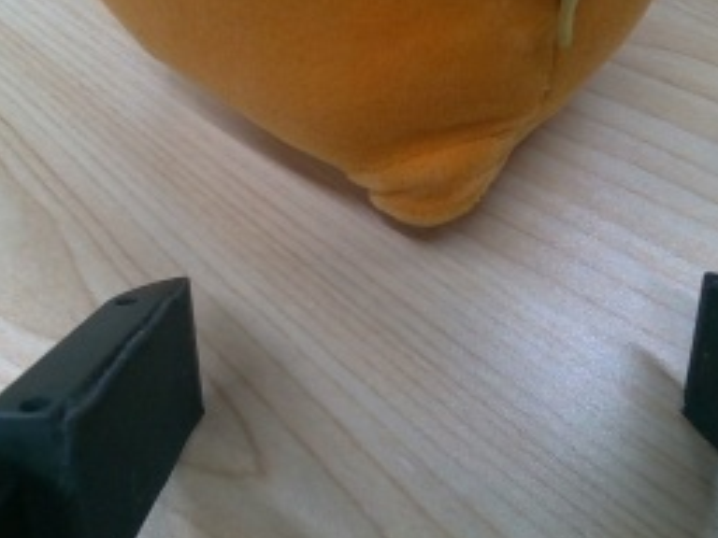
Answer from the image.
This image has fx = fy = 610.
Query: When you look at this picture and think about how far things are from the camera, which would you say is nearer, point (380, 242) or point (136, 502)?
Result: Point (136, 502).
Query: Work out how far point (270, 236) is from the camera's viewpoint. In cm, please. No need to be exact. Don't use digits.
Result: Twelve centimetres.
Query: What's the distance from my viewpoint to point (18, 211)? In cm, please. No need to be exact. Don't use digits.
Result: Thirteen centimetres.
